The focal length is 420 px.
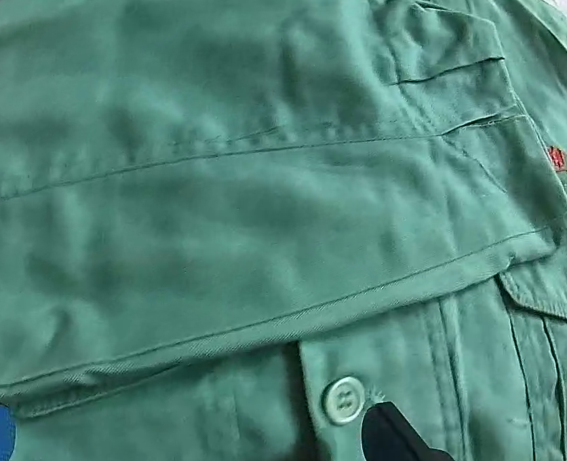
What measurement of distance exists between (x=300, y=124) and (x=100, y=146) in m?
0.073

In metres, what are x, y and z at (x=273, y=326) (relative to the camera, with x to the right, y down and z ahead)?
(-0.002, 0.027, 0.117)

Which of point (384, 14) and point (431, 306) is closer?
point (431, 306)

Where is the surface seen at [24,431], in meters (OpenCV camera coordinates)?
(-0.078, 0.062, 0.100)

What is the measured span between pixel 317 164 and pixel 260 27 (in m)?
0.068

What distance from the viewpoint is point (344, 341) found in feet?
0.399

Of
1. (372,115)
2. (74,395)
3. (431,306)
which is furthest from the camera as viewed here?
(372,115)

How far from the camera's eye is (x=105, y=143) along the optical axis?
13.7 centimetres

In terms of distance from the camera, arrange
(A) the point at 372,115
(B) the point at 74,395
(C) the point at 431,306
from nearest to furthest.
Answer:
(B) the point at 74,395
(C) the point at 431,306
(A) the point at 372,115

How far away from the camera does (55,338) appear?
0.110 meters

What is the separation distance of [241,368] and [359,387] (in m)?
0.036

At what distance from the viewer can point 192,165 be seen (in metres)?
0.138

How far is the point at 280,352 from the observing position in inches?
4.59

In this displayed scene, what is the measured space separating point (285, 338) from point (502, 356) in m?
0.083

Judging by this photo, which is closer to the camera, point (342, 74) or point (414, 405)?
point (414, 405)

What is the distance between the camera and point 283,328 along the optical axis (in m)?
0.117

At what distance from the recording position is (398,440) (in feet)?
0.283

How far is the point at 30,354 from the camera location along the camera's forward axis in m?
0.107

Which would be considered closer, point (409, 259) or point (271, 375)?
point (271, 375)

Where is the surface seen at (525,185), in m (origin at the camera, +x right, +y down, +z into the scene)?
(0.107, -0.021, 0.159)

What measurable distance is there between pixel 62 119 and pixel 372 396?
14.5 centimetres

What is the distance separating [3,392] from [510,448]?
16.8 cm

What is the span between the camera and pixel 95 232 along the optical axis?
12.4 centimetres
